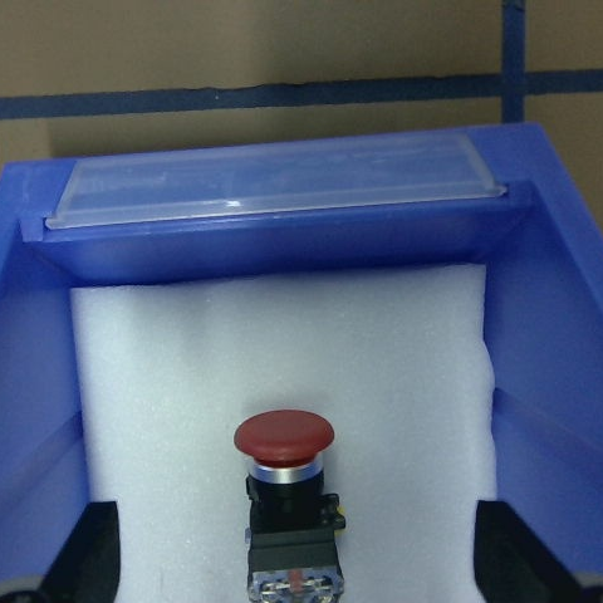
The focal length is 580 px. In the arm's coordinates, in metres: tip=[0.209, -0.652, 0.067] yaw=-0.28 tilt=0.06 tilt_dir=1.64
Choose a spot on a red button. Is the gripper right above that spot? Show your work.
Red button: at (283, 439)
Where the gripper would land: (296, 457)
Error right in the picture: about -0.004 m
Error up in the picture: about 0.006 m
Picture right, in the arm's axes = (cos(yaw), sin(yaw)) = (cos(-0.28), sin(-0.28)) = (0.961, -0.276)
Picture up, in the arm's axes = (-sin(yaw), cos(yaw)) = (0.276, 0.961)
Move = error right * picture right + error up * picture up = -0.004 * (0.961, -0.276) + 0.006 * (0.276, 0.961) = (-0.002, 0.007) m
New position = tip + move = (0.209, -0.652) + (-0.002, 0.007) = (0.207, -0.645) m
Length of the move = sqrt((-0.002)^2 + 0.007^2) = 0.007 m
Lined up (within 0.02 m)? 0.007 < 0.02, so yes
